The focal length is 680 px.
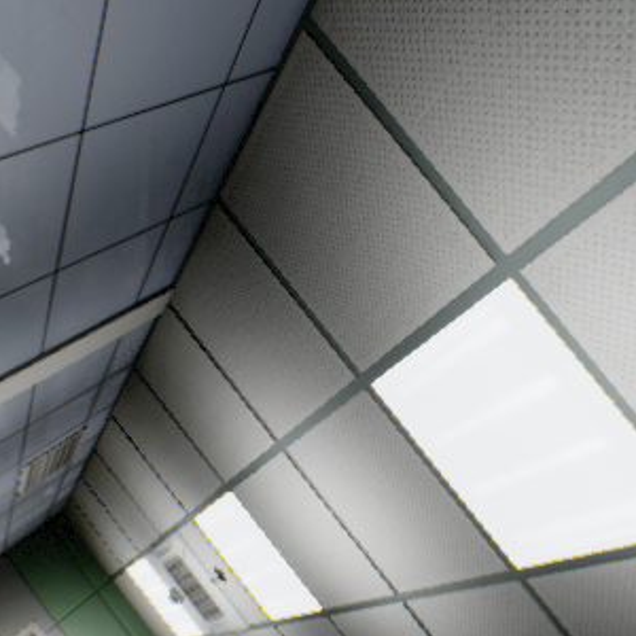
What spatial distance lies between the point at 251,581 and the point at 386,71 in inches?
163

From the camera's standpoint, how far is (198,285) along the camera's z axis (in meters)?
3.41

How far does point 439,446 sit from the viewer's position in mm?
2648

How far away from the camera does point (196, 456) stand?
181 inches

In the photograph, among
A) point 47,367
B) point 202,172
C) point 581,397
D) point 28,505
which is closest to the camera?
point 581,397

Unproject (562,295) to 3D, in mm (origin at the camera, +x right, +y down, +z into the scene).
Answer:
(711, -66, 1875)

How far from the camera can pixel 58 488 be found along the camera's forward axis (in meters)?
6.99

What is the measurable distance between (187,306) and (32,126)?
1.89 m

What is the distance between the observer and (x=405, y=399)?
2659 millimetres

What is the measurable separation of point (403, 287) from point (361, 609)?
2404mm

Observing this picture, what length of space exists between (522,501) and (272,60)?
1.78 m

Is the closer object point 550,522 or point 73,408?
point 550,522

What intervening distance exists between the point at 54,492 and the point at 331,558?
410cm

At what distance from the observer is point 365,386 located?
2.84 metres

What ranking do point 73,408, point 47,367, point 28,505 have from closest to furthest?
1. point 47,367
2. point 73,408
3. point 28,505

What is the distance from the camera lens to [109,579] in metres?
8.62

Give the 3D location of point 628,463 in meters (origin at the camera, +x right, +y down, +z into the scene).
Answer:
(0.97, 0.45, 2.00)

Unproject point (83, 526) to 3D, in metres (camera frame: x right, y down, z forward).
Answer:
(-2.61, 2.37, 8.24)

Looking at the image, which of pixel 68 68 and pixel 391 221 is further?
pixel 391 221

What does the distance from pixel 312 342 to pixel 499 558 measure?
1.18 meters

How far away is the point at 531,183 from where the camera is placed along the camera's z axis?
177 centimetres

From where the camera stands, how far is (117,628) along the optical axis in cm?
844

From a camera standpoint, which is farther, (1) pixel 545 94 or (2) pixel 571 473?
(2) pixel 571 473
